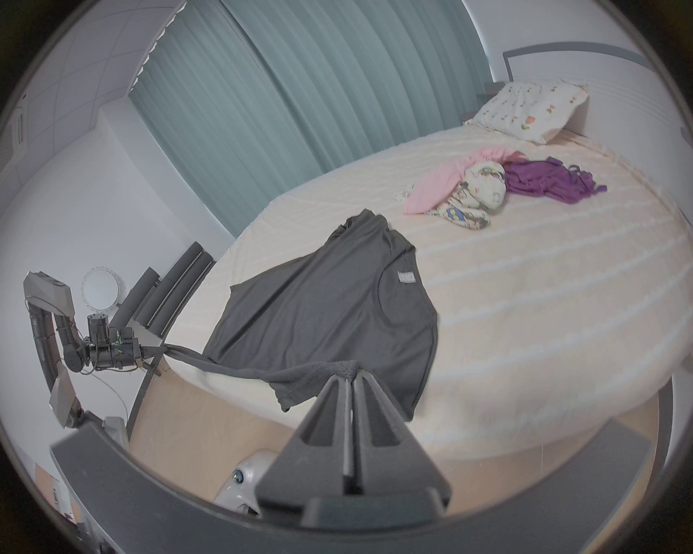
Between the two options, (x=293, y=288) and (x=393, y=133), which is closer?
(x=293, y=288)

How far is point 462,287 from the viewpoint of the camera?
0.882ft

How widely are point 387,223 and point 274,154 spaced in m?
1.689

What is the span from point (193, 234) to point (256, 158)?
1.298m

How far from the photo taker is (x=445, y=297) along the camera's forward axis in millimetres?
271

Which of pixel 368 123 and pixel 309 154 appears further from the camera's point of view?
pixel 309 154

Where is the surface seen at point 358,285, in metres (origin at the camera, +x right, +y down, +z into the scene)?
(0.025, 0.016, 0.367)

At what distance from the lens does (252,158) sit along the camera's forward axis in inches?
62.47

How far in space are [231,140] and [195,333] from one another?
6.266ft

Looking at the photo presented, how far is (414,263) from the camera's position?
1.133 ft

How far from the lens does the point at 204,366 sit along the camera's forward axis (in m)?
0.385

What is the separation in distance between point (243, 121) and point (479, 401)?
2265 millimetres

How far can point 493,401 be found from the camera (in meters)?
0.154

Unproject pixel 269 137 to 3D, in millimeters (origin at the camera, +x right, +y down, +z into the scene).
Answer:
(-717, -1300, 1414)

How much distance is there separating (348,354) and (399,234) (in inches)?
10.60

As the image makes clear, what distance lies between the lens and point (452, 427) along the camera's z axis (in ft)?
0.522

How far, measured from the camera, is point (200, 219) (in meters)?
2.023

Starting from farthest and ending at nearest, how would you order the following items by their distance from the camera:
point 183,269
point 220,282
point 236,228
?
1. point 236,228
2. point 183,269
3. point 220,282

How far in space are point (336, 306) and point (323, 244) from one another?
25.2cm

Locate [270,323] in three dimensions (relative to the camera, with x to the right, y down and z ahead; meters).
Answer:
(-0.177, 0.107, 0.412)

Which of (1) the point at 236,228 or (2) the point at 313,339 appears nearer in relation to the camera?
(2) the point at 313,339

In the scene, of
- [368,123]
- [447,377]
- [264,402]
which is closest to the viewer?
[447,377]

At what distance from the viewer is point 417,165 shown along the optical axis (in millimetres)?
678
